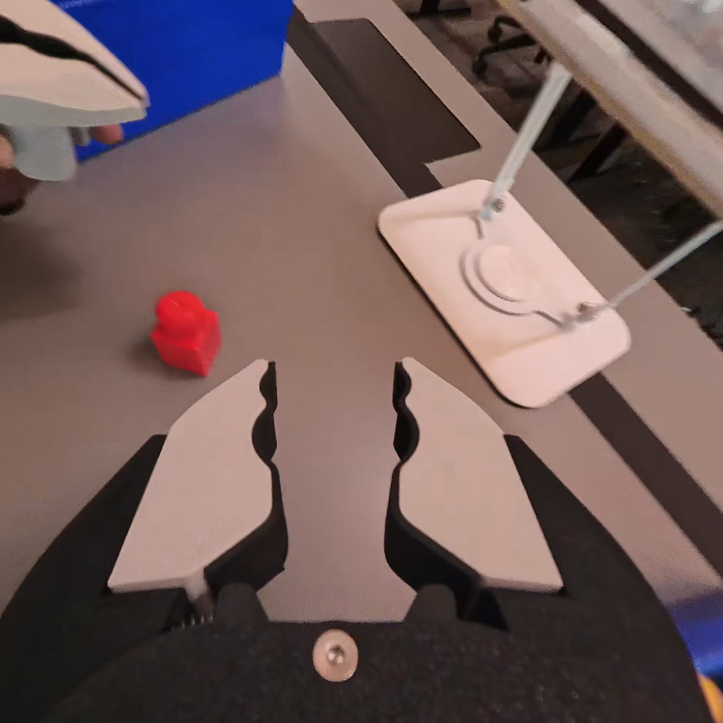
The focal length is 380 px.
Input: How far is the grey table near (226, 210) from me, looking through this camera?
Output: Depth: 33.4 cm.
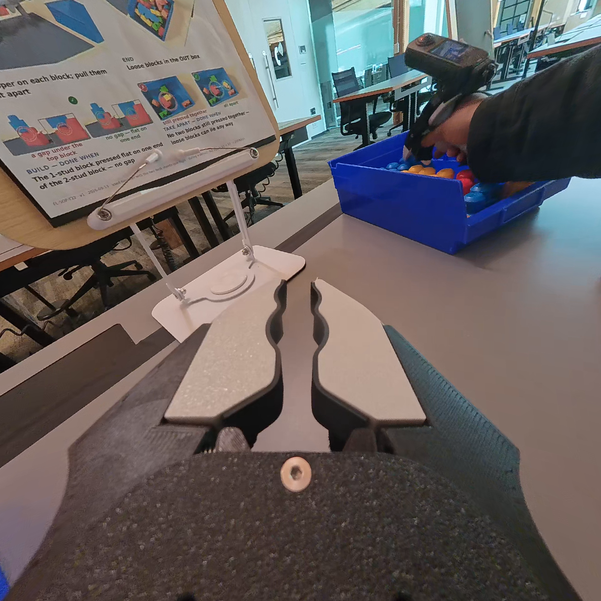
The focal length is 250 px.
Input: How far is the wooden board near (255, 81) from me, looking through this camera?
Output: Depth: 34.4 cm.
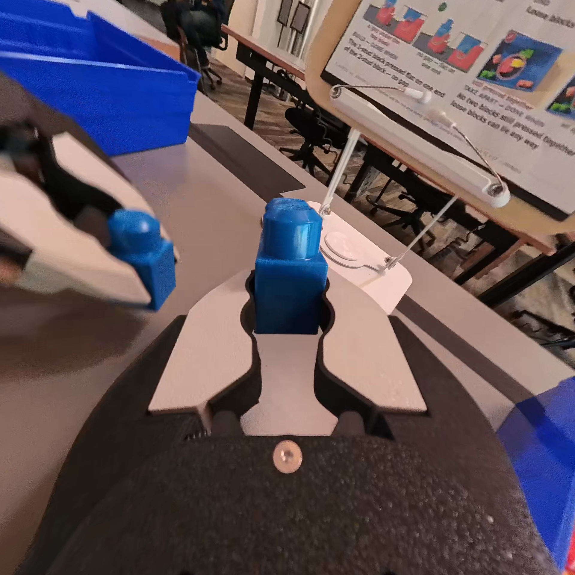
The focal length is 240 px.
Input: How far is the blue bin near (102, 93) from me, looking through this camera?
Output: Depth: 26.3 cm.
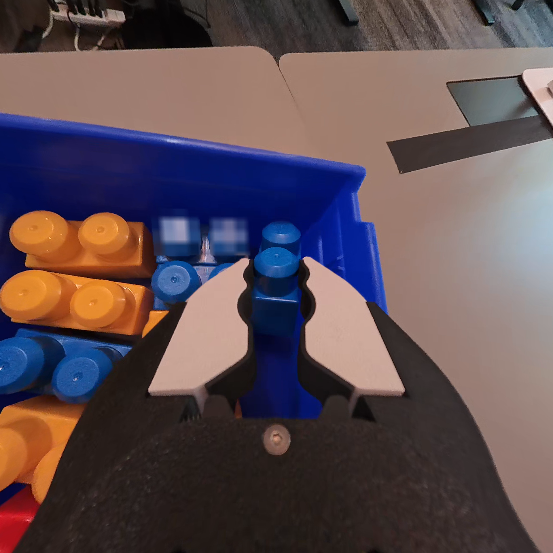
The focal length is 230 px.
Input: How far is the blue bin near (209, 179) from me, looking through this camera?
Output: Depth: 13.3 cm.
